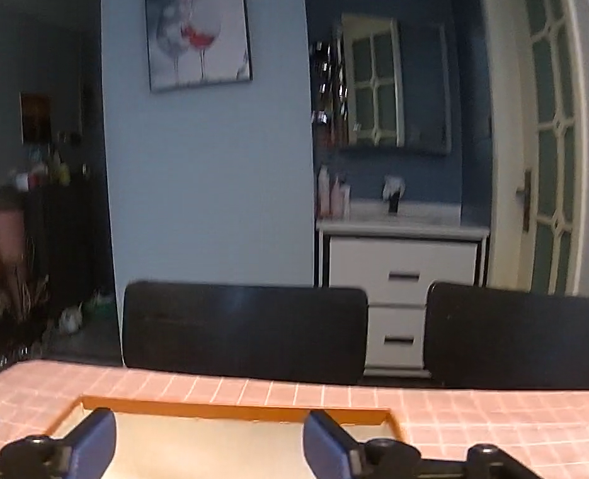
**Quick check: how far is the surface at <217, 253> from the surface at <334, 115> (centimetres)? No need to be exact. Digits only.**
93

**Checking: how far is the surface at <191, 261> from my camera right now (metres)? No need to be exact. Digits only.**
1.99

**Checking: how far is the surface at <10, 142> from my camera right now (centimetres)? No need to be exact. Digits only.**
273

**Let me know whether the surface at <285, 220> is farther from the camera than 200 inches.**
no

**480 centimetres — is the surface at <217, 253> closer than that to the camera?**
yes

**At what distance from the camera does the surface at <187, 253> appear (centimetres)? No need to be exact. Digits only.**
199

